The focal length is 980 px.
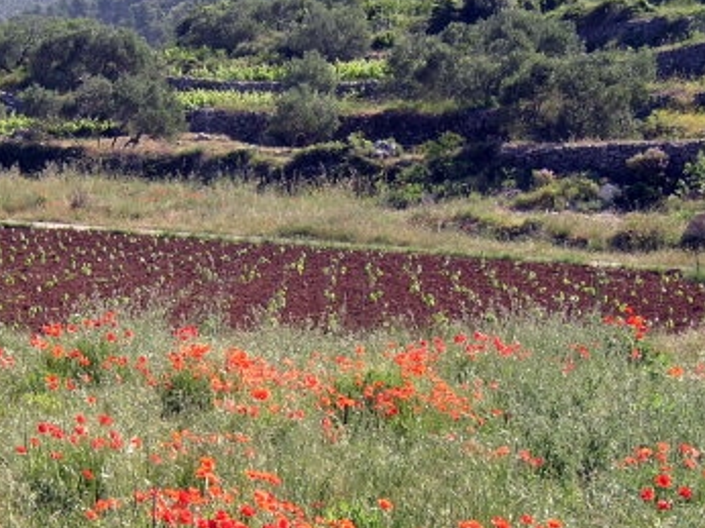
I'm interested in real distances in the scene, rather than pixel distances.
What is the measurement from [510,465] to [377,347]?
467 cm

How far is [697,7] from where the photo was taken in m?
40.3

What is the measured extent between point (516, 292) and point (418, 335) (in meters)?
4.65

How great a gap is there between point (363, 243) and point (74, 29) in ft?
101

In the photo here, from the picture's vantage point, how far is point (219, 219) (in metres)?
25.3

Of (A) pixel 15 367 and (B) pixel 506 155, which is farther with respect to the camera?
(B) pixel 506 155

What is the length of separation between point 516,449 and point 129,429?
2658 millimetres

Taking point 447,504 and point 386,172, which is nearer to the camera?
point 447,504

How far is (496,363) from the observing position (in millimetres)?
9604

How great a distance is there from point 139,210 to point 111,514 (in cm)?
2217

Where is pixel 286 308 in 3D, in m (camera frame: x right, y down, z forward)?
(-1.03, 0.70, 15.16)

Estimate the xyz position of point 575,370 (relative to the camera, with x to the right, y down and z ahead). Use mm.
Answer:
(2090, 1004, 9404)

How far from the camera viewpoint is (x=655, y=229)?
2235cm

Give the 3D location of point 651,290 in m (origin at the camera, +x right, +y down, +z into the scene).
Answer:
(5.05, 0.46, 17.16)

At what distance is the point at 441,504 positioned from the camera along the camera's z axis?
5.46m

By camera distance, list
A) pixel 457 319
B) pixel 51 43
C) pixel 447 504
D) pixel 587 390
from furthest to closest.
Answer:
pixel 51 43
pixel 457 319
pixel 587 390
pixel 447 504

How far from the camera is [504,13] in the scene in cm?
3899

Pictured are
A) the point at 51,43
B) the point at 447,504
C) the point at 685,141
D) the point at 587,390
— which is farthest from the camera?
the point at 51,43

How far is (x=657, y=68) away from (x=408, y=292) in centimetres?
2268

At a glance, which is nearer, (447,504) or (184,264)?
(447,504)

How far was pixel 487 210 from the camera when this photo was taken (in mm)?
24852

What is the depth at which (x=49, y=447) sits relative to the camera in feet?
19.3

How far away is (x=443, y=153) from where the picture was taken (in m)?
30.2
